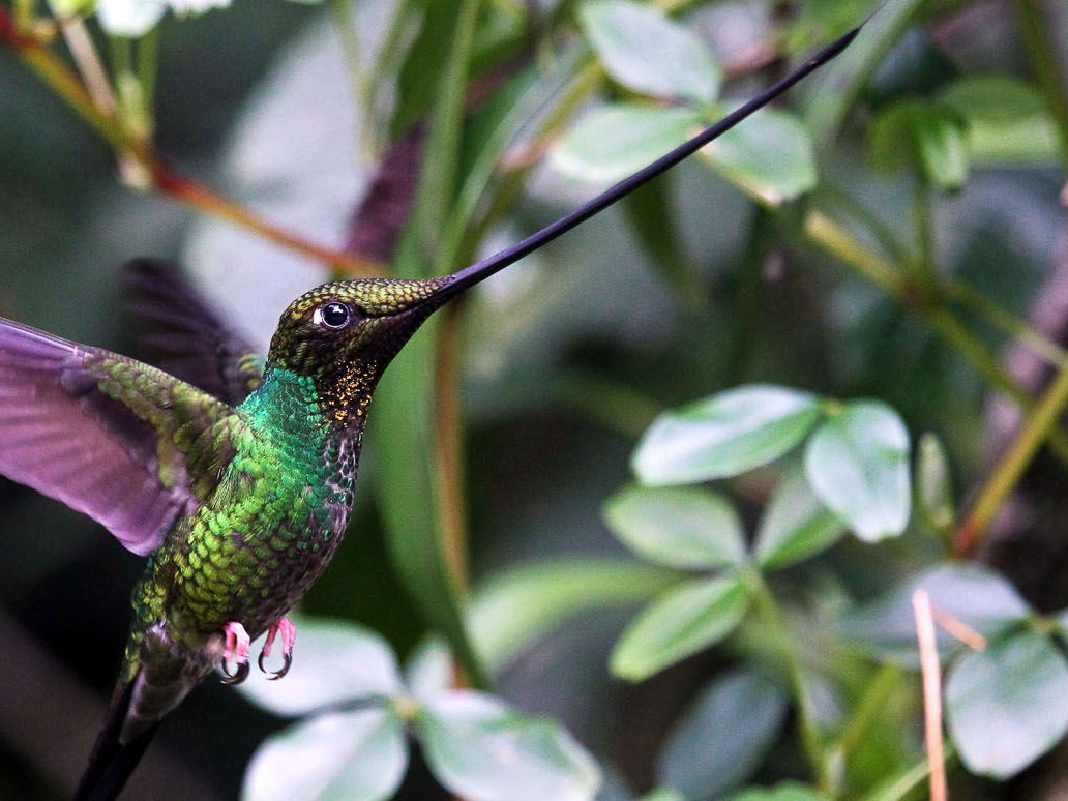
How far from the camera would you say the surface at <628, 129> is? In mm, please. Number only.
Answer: 407
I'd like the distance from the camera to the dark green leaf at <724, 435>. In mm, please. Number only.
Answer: 418
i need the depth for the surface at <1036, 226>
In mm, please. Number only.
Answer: 563
